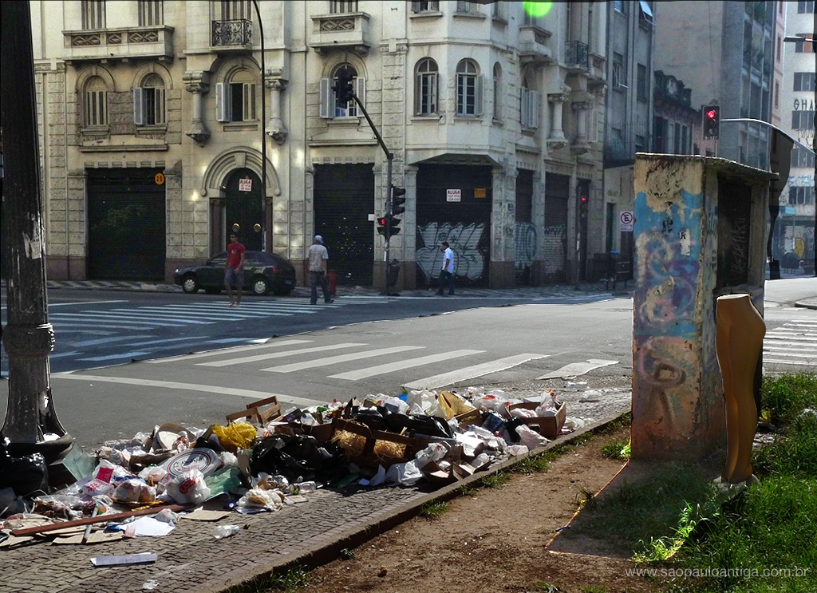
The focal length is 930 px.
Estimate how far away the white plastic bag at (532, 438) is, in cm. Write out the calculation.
Edge pixels: (517, 426), (545, 444)
Physical size ≈ 26.2 cm
Size in pixels = √((545 - 517)² + (444 - 426)²) = 33 px
Depth = focal length × physical size / size in pixels = 930 × 26.2 / 33 = 738.4 cm
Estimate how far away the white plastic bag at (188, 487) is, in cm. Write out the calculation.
Edge pixels: (165, 489), (210, 489)
Physical size ≈ 27.3 cm
Size in pixels = 210 - 165 = 45 px
Depth = focal length × physical size / size in pixels = 930 × 27.3 / 45 = 564.2 cm
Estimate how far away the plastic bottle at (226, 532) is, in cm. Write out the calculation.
Edge pixels: (213, 534), (239, 528)
Physical size ≈ 14.3 cm
Size in pixels = √((239 - 213)² + (534 - 528)²) = 27 px
Depth = focal length × physical size / size in pixels = 930 × 14.3 / 27 = 492.6 cm
